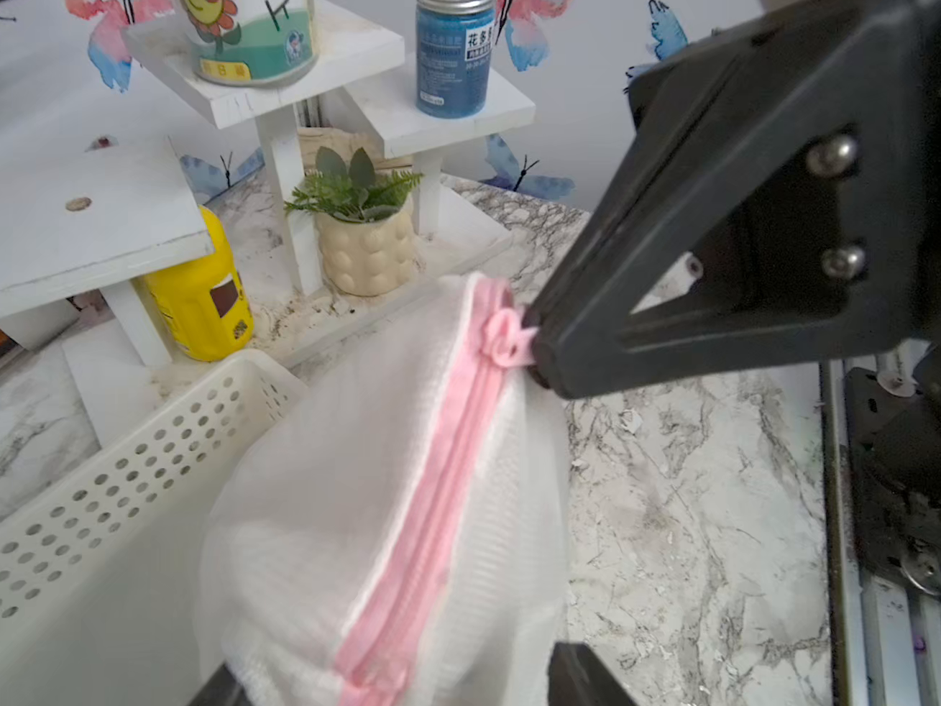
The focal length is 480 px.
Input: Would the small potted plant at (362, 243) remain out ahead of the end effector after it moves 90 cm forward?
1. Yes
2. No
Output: 2
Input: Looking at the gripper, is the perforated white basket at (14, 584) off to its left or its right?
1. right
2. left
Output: 2
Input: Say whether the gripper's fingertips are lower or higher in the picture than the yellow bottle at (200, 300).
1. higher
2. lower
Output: 2
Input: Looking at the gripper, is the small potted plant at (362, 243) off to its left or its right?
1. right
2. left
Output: 2
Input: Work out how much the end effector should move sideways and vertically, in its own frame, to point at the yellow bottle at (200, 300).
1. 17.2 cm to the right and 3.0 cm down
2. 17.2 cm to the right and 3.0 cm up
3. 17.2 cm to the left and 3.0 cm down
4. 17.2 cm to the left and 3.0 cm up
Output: 3
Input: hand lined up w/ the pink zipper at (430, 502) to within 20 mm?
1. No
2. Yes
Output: 1
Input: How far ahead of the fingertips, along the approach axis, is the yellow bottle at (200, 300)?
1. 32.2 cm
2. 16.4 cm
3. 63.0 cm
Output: 1
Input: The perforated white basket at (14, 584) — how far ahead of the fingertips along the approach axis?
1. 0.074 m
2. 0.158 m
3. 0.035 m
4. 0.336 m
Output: 2
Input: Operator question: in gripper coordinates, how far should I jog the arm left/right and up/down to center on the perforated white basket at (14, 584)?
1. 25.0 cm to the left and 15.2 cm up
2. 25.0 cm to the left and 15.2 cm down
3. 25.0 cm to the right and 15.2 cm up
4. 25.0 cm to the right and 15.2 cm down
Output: 2
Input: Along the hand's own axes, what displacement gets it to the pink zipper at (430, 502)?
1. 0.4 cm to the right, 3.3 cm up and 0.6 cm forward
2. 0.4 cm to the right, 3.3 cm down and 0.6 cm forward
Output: 1
